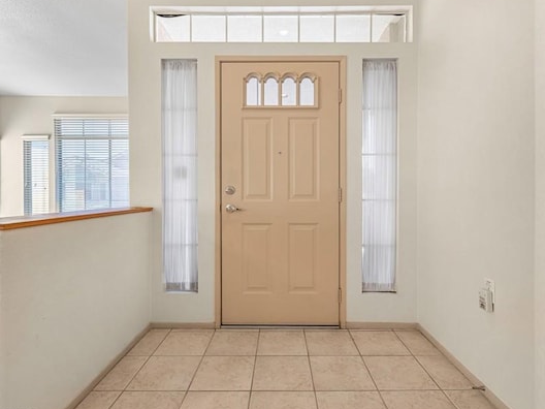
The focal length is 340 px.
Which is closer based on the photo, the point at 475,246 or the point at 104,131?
the point at 475,246

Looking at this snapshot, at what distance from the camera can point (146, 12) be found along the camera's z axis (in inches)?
107

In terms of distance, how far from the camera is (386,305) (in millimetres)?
2692

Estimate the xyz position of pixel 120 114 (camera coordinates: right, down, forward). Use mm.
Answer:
(-2595, -1544, 5912)

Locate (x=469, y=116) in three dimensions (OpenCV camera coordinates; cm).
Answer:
(112, -50, 192)

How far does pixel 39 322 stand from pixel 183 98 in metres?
1.88

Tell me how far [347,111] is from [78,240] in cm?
204

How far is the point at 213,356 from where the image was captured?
2.25 metres

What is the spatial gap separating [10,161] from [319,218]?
235 inches

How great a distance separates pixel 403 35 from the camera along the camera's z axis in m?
2.72

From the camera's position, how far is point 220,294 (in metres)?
2.73

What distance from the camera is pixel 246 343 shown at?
8.04ft

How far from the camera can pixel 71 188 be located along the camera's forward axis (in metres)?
5.98

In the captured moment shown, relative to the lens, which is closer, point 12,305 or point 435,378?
point 12,305

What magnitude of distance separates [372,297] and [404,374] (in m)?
0.75

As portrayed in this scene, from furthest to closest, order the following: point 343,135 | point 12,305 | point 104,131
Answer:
point 104,131 → point 343,135 → point 12,305

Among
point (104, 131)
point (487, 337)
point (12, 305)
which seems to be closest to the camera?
point (12, 305)

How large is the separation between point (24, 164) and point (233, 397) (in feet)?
20.0

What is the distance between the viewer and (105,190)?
235 inches

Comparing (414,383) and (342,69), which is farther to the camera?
(342,69)

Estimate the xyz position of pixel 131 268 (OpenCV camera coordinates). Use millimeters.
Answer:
(-986, 445, 2425)

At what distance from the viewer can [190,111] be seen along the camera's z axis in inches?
109

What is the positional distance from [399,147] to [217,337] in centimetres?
202
